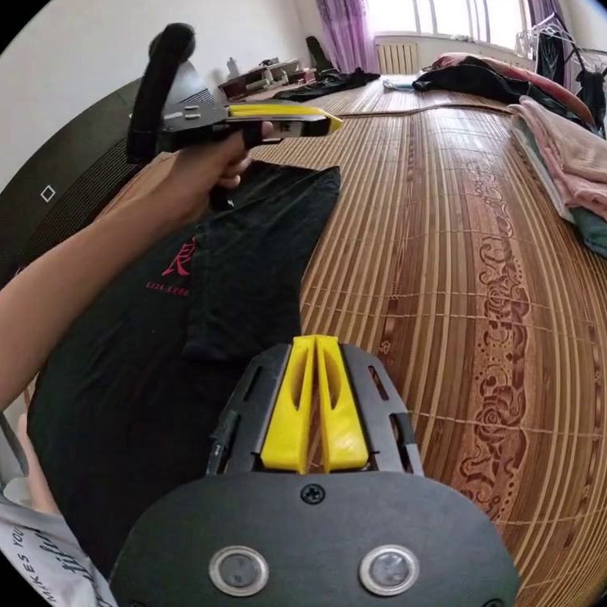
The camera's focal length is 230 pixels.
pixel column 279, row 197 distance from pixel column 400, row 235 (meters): 0.212
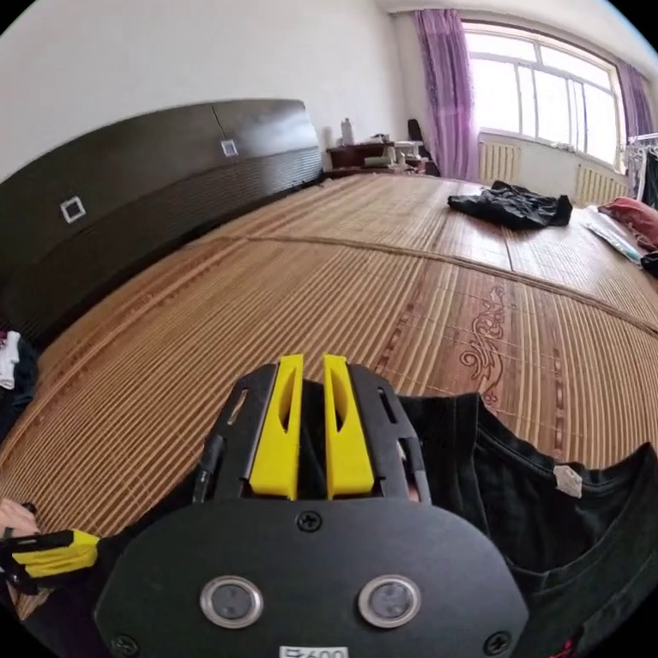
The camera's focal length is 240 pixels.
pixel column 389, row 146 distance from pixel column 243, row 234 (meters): 1.554
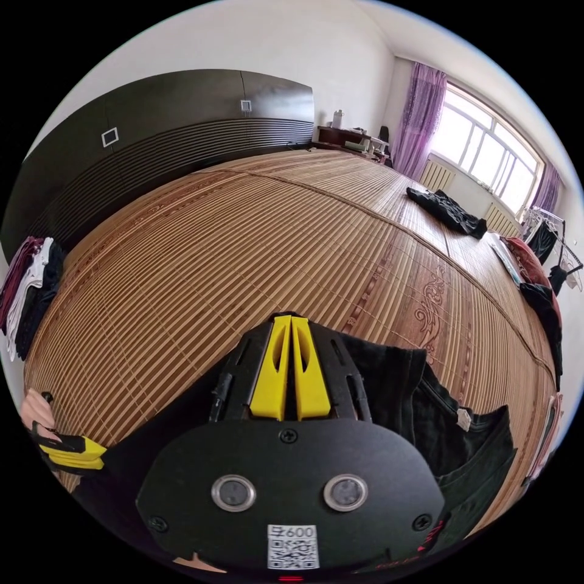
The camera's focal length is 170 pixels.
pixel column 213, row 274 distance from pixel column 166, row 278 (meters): 0.087
